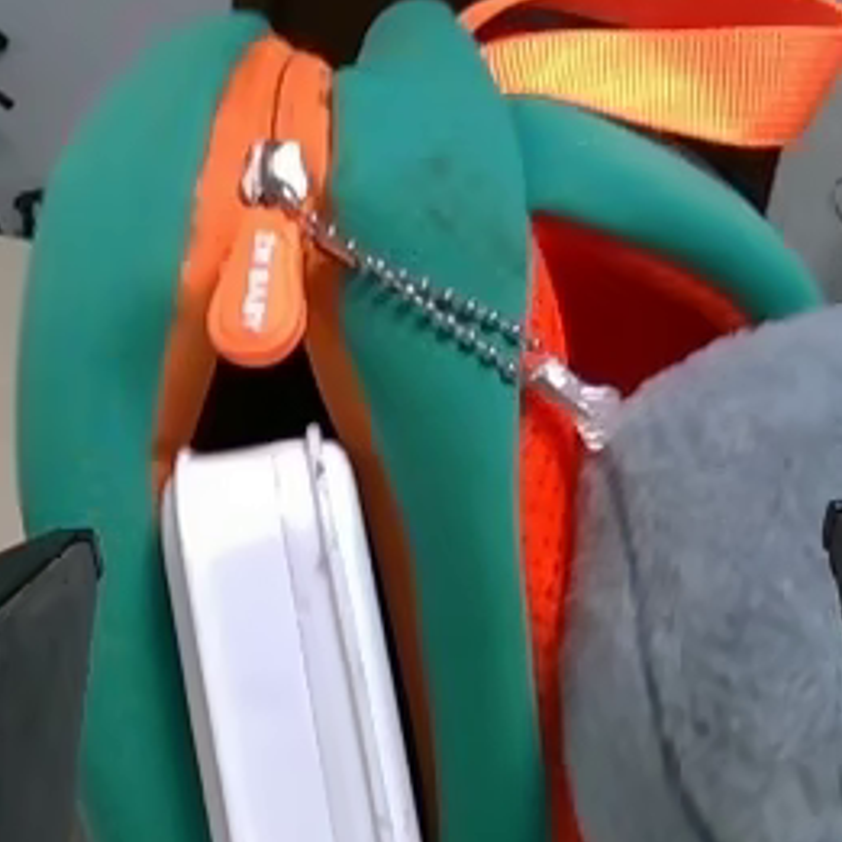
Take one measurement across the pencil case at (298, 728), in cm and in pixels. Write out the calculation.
Actual size ≈ 3.0 cm
Edges: (195, 746), (395, 712)
Size in the image = √((395 - 195)² + (746 - 712)²) = 203 px
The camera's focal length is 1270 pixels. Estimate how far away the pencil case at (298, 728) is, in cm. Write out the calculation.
Depth = focal length × actual size / size in the image = 1270 × 3.0 / 203 = 18.8 cm
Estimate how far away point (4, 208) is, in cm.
260.5
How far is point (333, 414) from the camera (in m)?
0.196
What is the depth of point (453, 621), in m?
0.190
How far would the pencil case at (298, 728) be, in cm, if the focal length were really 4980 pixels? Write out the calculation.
Depth = focal length × actual size / size in the image = 4980 × 3.0 / 203 = 73.6 cm
